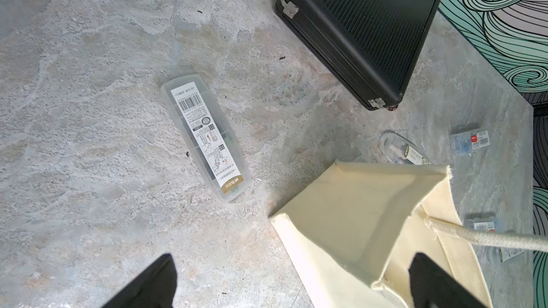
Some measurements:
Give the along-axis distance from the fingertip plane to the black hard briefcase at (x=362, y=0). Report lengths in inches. 11.7 in
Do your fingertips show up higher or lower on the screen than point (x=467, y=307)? higher
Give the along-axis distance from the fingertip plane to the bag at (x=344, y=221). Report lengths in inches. 4.0 in
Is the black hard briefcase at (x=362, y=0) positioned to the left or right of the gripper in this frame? right
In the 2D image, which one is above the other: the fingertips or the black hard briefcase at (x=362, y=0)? the black hard briefcase at (x=362, y=0)
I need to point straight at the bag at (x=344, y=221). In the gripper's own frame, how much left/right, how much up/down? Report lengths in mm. right: 48 mm; down: 90 mm
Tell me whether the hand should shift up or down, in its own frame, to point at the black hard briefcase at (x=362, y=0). up
